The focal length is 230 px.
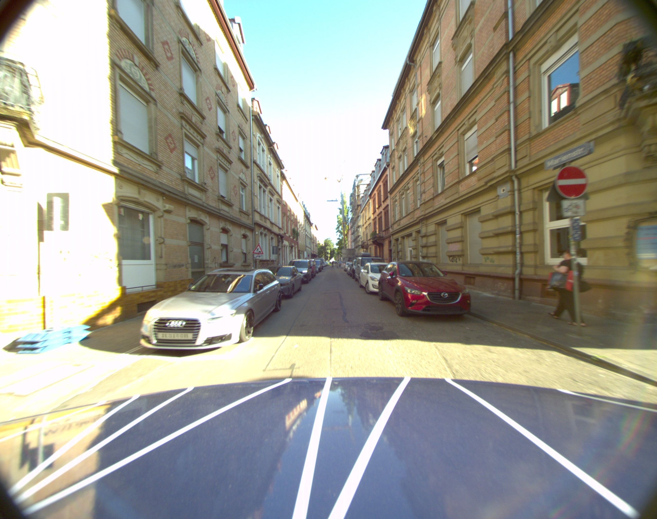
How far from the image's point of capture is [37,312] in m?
4.44

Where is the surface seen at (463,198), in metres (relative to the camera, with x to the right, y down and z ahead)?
(5.95, -2.85, 10.26)

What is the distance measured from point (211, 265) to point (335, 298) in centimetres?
610

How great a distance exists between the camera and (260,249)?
642 inches

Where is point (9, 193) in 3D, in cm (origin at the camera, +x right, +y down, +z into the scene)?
(-588, -125, 424)

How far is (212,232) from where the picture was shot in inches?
436

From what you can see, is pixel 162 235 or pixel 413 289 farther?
pixel 162 235

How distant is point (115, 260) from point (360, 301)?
7660 mm

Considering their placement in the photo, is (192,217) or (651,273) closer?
(651,273)

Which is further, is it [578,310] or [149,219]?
[149,219]

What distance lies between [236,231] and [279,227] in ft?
38.6

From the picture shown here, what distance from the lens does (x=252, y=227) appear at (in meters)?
16.5

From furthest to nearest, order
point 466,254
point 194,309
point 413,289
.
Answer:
1. point 466,254
2. point 413,289
3. point 194,309

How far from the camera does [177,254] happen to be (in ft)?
28.3

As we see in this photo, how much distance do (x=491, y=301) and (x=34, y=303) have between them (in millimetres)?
11683

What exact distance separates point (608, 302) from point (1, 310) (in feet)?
39.9

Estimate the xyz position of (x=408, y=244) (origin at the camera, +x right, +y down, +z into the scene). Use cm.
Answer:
(674, -151, 1972)

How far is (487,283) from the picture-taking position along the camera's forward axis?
903 cm

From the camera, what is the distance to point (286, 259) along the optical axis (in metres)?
29.4

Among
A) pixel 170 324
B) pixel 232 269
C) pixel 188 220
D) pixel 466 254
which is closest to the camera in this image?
pixel 170 324

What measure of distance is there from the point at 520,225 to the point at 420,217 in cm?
781

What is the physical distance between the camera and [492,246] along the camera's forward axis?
8797mm

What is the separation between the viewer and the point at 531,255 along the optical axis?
23.6 ft
